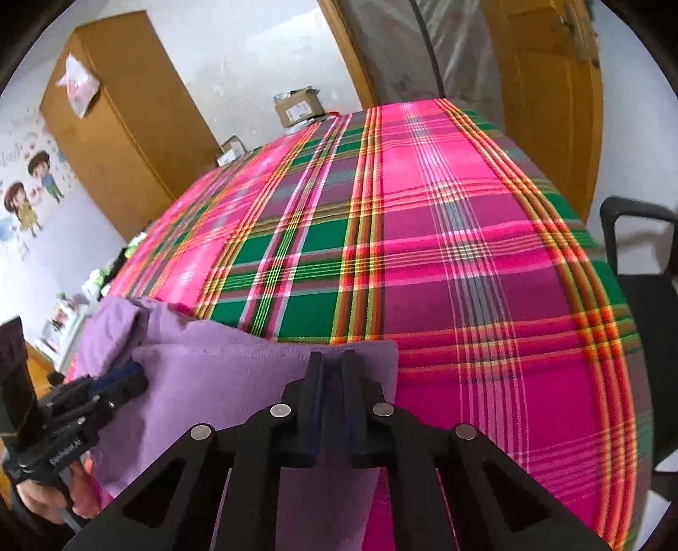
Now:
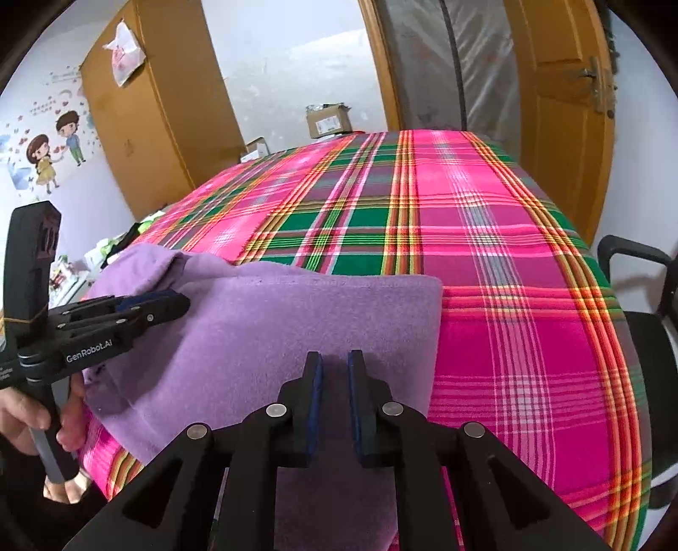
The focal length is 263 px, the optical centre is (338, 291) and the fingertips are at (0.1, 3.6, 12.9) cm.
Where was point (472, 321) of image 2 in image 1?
[440, 384]
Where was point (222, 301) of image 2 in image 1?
[177, 372]
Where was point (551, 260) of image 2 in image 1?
[549, 273]
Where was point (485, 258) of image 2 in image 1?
[464, 283]
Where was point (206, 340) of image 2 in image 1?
[168, 415]
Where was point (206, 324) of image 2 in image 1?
[166, 397]
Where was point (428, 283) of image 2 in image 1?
[382, 350]
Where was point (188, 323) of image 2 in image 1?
[151, 396]
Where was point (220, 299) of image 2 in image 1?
[175, 369]
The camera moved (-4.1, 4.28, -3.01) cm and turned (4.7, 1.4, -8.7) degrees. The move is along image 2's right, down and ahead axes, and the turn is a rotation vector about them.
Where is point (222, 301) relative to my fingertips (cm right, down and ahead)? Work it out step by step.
Same point in image 1: (177, 372)
Lens distortion: too large to triangulate
Estimated depth ≈ 17.5 cm
Right of the camera ≈ -8.3 cm
Down from the camera ≈ 0.7 cm
Offset = (right, down, depth) − fingertips = (-8.3, 0.7, 17.5) − (0.1, 3.6, 12.9) = (-8.4, -2.9, 4.6) cm
Between the fingers? no
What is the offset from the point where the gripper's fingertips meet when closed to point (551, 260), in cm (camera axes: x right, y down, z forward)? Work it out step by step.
Same point in image 1: (549, 273)
Lens distortion: too large to triangulate
Estimated depth ≈ 15.4 cm
Right of the camera ≈ 16.7 cm
Down from the camera ≈ -2.5 cm
Offset = (right, down, depth) − fingertips = (16.7, -2.5, 15.4) − (0.1, 3.6, 12.9) = (16.6, -6.1, 2.5) cm
Between the fingers? no
